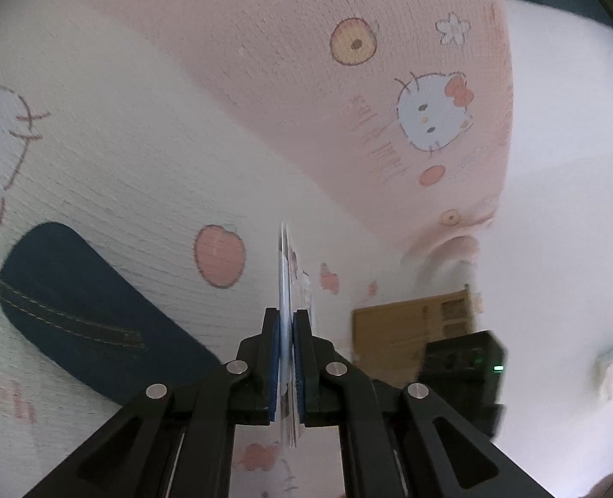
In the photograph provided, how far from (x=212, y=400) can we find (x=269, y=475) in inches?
8.87

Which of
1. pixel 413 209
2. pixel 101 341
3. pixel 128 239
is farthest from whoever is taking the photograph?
pixel 413 209

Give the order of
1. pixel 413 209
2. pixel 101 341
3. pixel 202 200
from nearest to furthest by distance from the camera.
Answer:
pixel 101 341 → pixel 202 200 → pixel 413 209

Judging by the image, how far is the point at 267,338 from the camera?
101 mm

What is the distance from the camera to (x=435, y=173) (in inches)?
18.09

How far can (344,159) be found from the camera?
37.8 cm

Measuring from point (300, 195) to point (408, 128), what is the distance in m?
0.207

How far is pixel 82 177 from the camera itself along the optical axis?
0.115 m

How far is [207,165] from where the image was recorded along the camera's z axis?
211mm

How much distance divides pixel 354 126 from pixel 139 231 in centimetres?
30.4

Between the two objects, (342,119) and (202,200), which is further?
(342,119)

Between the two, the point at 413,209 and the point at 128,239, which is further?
the point at 413,209

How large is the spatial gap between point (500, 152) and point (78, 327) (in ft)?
2.322

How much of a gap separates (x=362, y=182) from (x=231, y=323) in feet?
1.060

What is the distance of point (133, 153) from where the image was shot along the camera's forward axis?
149 millimetres

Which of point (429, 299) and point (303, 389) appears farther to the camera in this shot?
point (429, 299)

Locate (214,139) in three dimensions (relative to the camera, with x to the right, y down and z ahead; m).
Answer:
(-0.085, -0.103, 0.222)

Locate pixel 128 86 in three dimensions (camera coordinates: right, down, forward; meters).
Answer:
(-0.139, -0.131, 0.142)

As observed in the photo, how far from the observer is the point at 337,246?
1.339ft

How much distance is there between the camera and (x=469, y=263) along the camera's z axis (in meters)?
0.624

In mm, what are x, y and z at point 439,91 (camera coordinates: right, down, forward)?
(201, -231, 301)

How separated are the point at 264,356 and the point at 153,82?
228 mm

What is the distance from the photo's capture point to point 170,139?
17.9 centimetres
